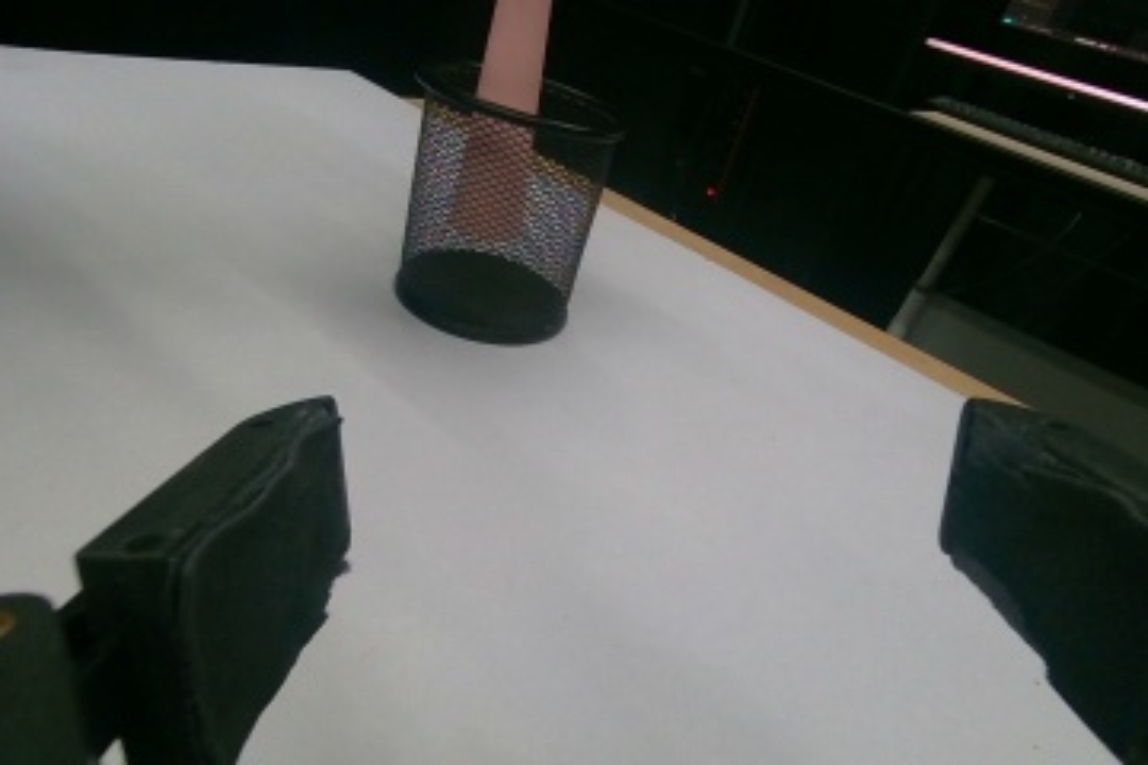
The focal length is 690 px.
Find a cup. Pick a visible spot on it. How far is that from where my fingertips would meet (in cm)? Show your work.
Where the fingertips would meet: pixel (639, 435), depth ≈ 11.2 cm
Cup: pixel (508, 167), depth ≈ 26.5 cm
Forward = object depth − fingertip depth = 26.5 − 11.2 = 15.3 cm
Right of the fingertips ≈ -3.8 cm
Down from the fingertips ≈ -9.2 cm
Total distance = √(forward² + right² + down²) = √(15.3² + (-3.8)² + (-9.2)²) = 18.3 cm
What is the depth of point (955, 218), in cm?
147.1
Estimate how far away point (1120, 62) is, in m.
1.267
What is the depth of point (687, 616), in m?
0.205
